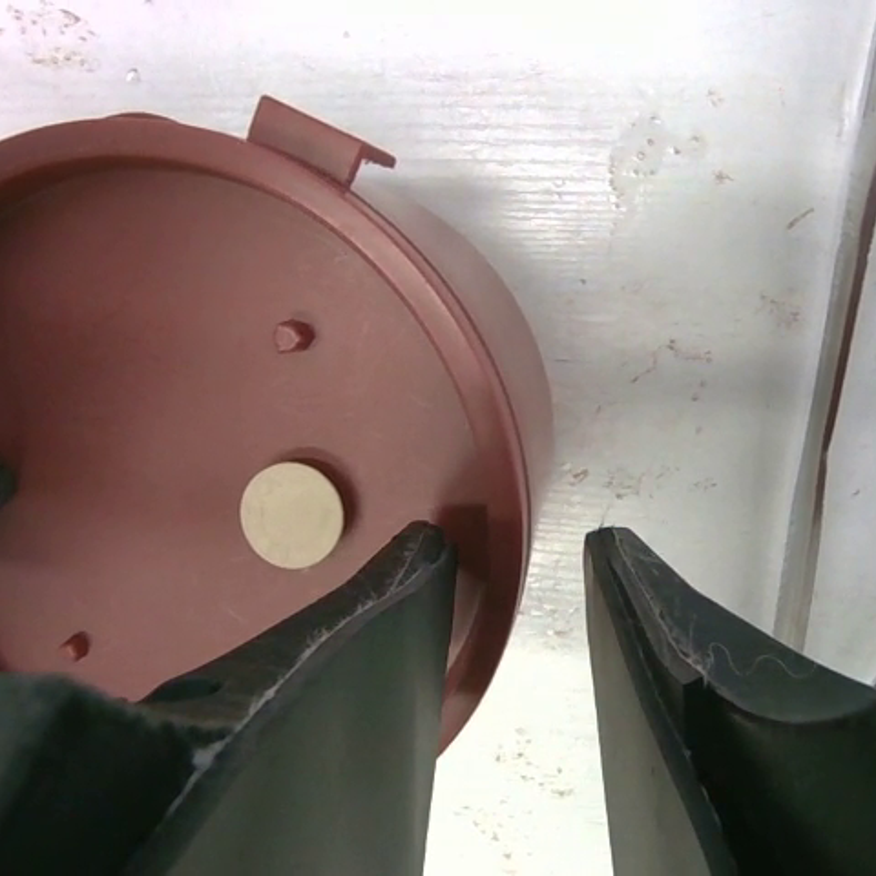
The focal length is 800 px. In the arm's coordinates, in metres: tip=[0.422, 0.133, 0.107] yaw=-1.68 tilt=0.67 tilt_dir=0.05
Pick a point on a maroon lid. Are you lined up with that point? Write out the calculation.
Maroon lid: pixel (141, 311)
Where the gripper would land if lowered vertically: (514, 533)
Offset right in the picture ~ -0.073 m
Offset up in the picture ~ 0.040 m
Picture right, in the arm's axes = (cos(yaw), sin(yaw)) = (cos(-1.68), sin(-1.68)) = (-0.109, -0.994)
Picture up, in the arm's axes = (-sin(yaw), cos(yaw)) = (0.994, -0.109)
Move = offset right * picture right + offset up * picture up = -0.073 * (-0.109, -0.994) + 0.040 * (0.994, -0.109) = (0.048, 0.068) m
Goal = tip + move = (0.422, 0.133) + (0.048, 0.068) = (0.470, 0.201) m
Distance to move = sqrt(0.048**2 + 0.068**2) = 0.083 m
Lined up (within 0.02 m)? 0.083 >= 0.02, so no
